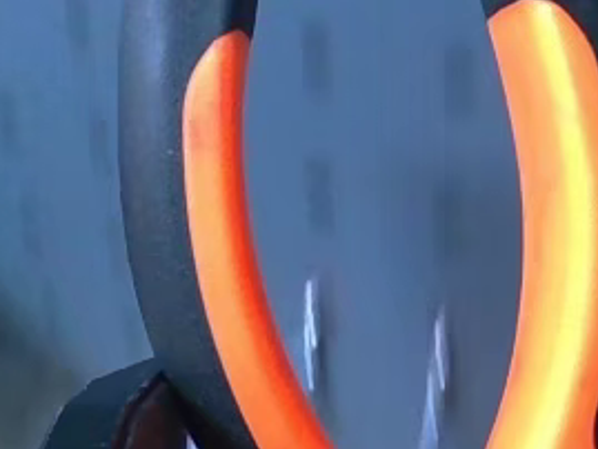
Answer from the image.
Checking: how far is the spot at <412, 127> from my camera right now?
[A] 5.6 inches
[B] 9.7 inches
A
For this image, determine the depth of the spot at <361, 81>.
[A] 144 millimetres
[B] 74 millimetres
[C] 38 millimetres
A
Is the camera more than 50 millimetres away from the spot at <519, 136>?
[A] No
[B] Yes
B
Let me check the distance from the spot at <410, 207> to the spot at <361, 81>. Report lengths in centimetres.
2.2 centimetres
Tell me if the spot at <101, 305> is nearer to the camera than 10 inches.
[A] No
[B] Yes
B
